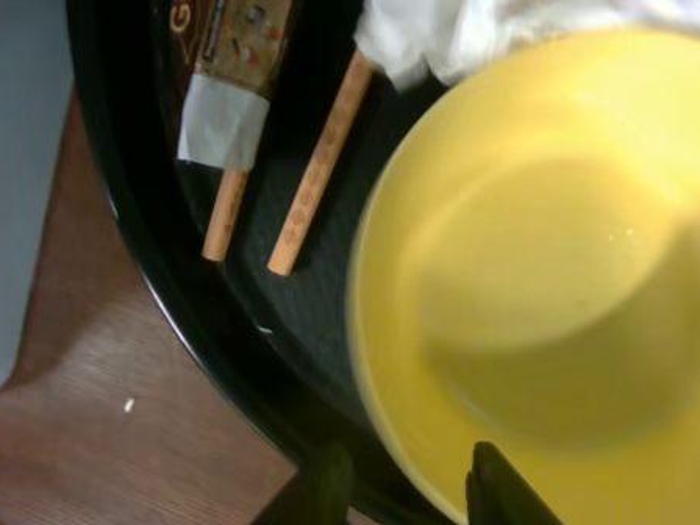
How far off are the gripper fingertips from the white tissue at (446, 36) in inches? 3.9 inches.
